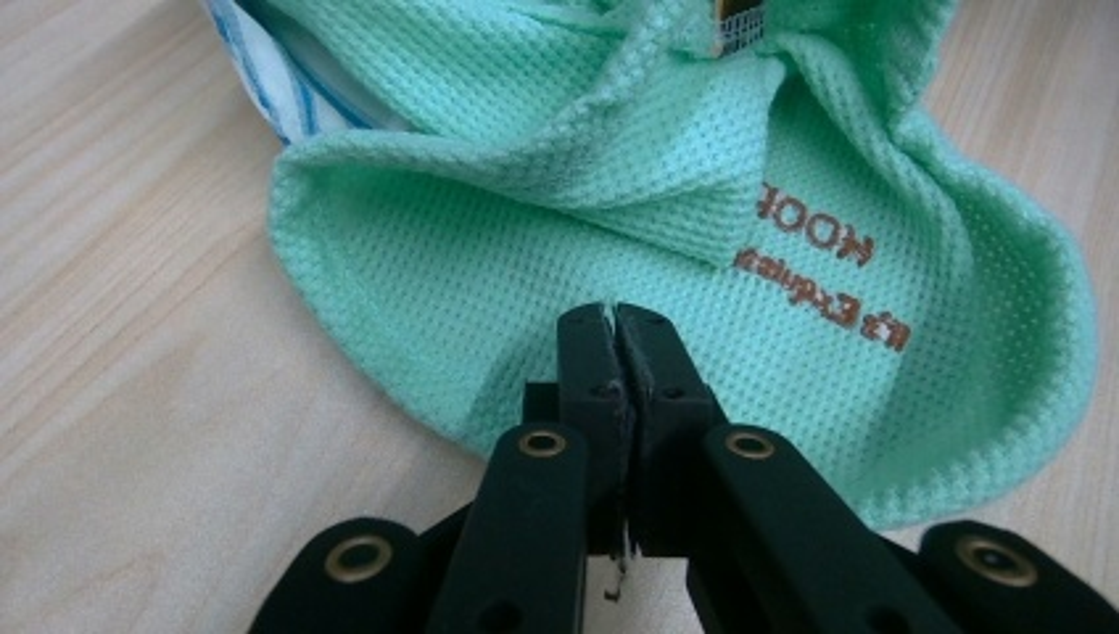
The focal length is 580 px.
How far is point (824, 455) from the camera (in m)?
0.095
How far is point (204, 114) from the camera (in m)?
0.128
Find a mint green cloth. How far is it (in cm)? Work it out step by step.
Pixel: (740, 191)
Endpoints: (283, 264), (1080, 264)
Size in pixels = 1080 - 283 = 797 px
Actual size ≈ 13.3 cm
Depth = focal length · actual size / size in pixels = 580 · 13.3 / 797 = 9.7 cm
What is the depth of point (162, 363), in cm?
10.8
